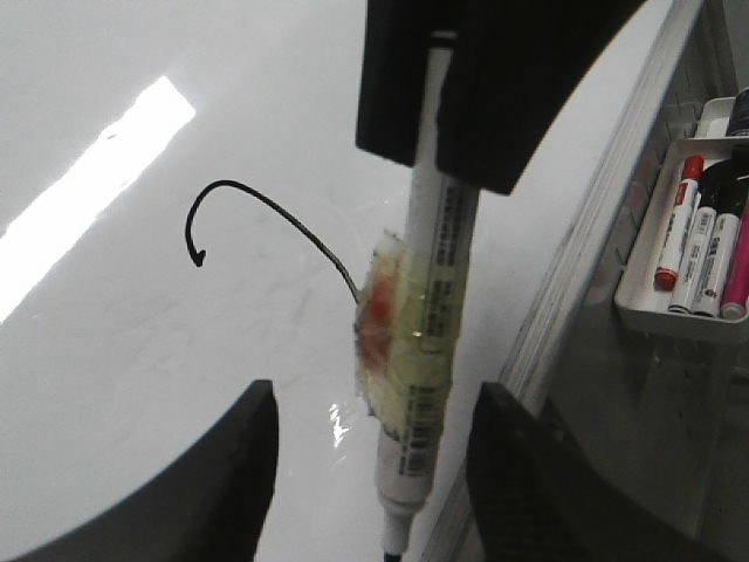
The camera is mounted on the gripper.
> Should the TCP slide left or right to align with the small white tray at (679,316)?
Right.
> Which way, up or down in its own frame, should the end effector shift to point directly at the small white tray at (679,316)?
Down.
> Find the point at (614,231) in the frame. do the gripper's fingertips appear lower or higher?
Lower.
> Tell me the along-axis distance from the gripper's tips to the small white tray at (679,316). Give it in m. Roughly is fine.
0.27 m.
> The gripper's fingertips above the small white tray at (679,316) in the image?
No.
